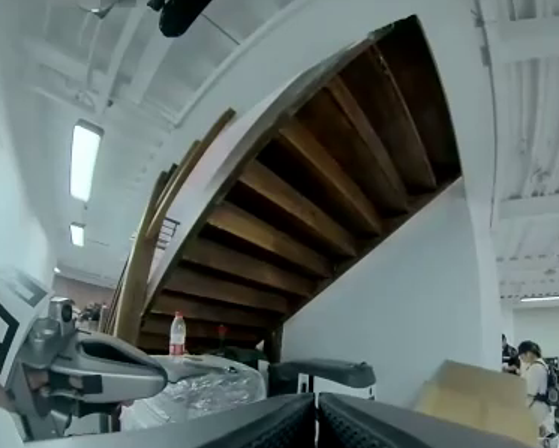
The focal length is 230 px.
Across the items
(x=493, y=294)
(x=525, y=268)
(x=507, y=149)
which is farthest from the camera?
(x=525, y=268)

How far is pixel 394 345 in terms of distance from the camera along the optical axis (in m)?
1.313

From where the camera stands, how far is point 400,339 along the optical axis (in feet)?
4.285

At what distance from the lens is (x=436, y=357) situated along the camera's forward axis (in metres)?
1.093

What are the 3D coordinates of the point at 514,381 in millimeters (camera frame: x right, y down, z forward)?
(1317, 827, 634)

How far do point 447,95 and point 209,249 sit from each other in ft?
4.947

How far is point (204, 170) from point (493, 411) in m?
1.970

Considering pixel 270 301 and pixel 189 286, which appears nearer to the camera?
pixel 189 286

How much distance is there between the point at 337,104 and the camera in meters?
0.977

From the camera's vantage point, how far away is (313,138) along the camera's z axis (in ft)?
3.817

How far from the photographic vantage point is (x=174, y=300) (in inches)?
60.64

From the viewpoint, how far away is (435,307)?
48.99 inches

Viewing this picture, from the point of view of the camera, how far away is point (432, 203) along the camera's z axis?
5.078 feet

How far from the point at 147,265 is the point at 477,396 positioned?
6.829 feet

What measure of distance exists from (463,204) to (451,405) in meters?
1.426

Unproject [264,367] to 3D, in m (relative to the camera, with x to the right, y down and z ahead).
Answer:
(-0.167, 1.186, 1.656)

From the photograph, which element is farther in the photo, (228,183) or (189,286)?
(189,286)

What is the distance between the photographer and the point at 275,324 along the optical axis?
6.748ft

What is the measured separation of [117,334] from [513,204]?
3.399 metres

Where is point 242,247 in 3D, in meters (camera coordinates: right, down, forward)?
(-0.246, 0.152, 1.488)

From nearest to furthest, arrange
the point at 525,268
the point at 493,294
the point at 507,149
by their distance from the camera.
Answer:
the point at 507,149 < the point at 493,294 < the point at 525,268

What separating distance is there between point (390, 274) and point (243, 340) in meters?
1.497

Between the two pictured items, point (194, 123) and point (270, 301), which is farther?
point (270, 301)
